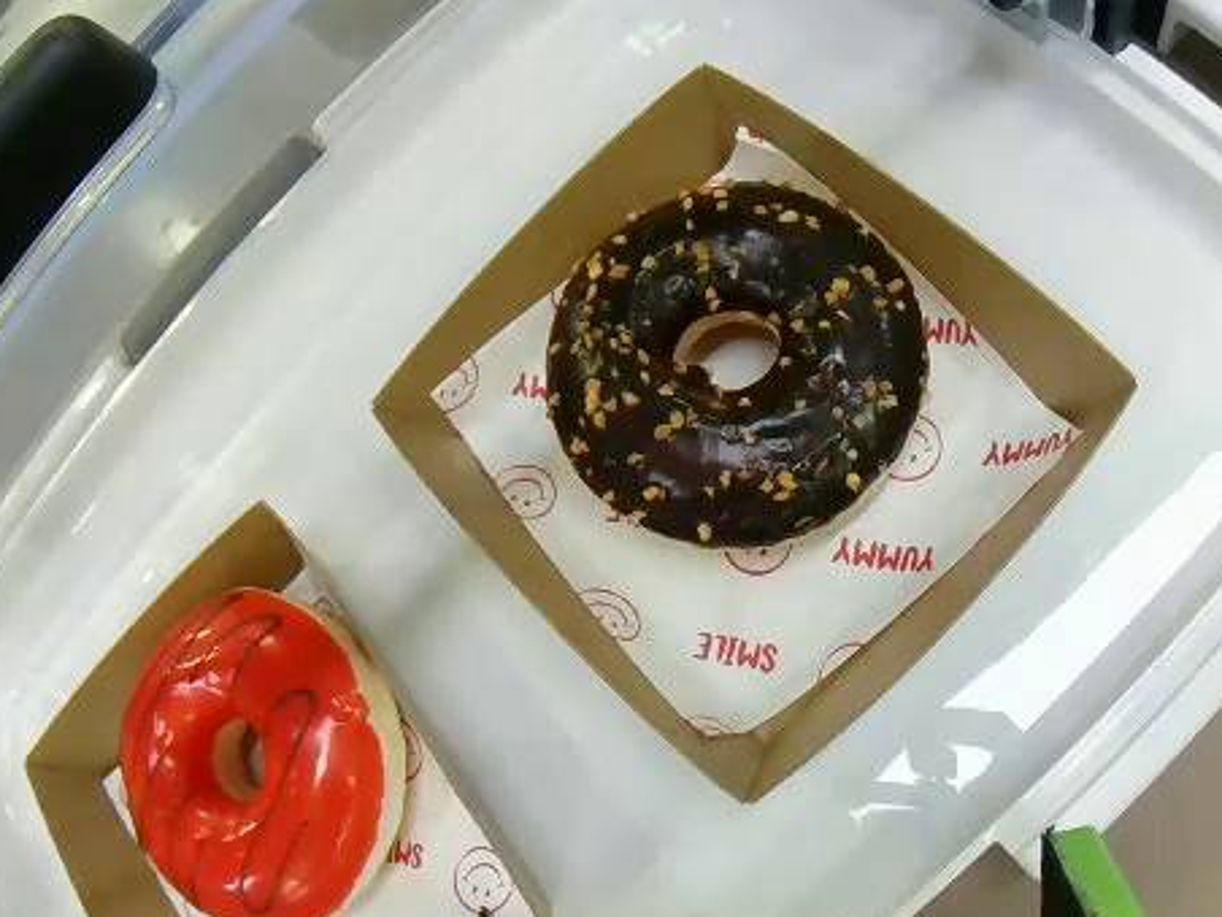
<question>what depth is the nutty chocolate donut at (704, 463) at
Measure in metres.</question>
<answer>0.217 metres, roughly.</answer>
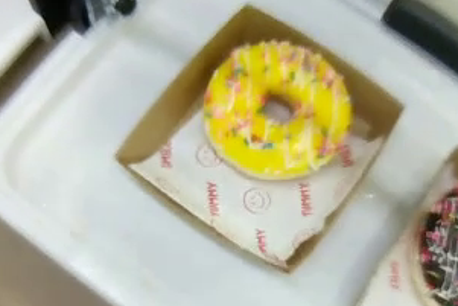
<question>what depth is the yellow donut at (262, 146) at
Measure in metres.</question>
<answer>0.331 metres, roughly.</answer>
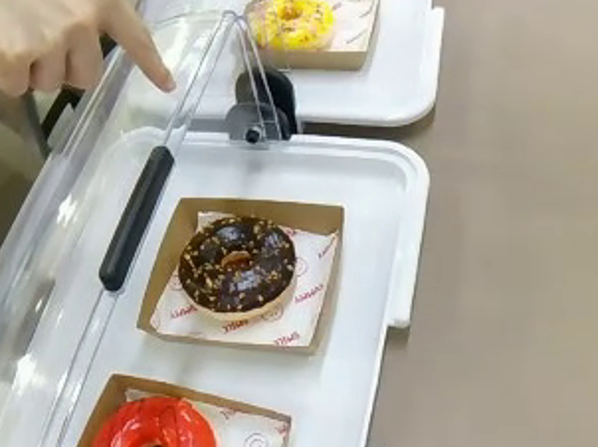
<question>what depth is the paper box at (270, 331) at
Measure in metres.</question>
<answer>0.551 metres, roughly.</answer>
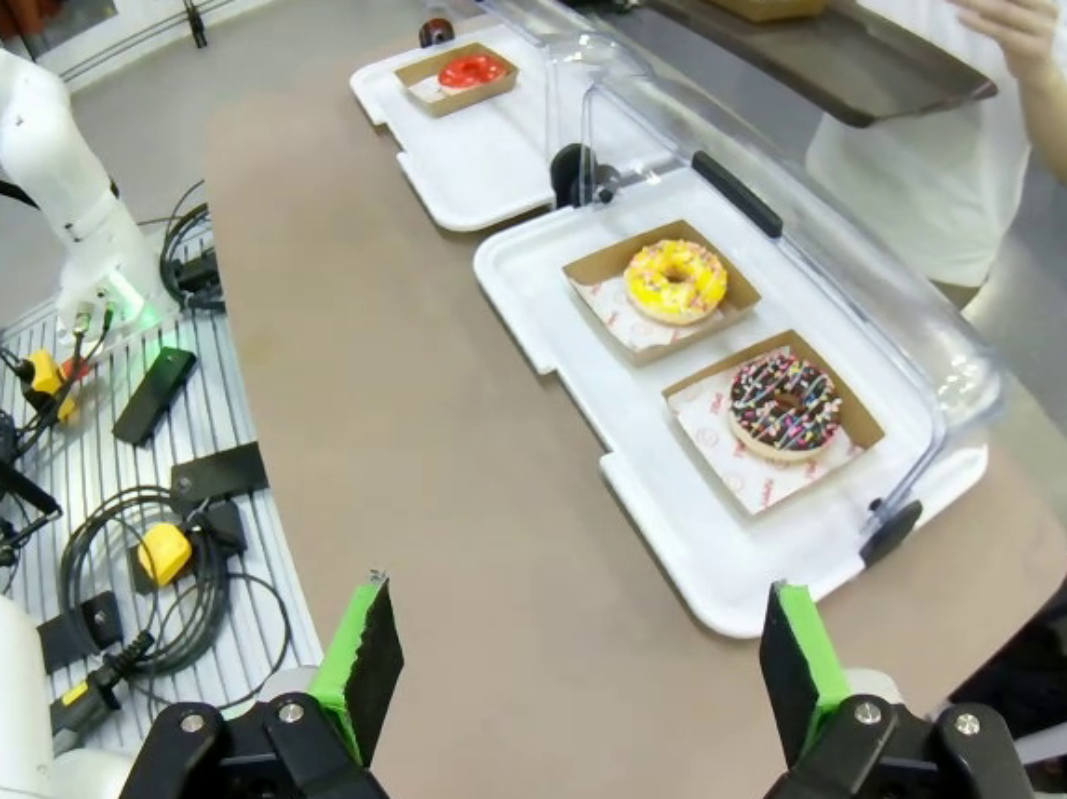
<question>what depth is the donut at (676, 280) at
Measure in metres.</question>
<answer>0.622 metres, roughly.</answer>
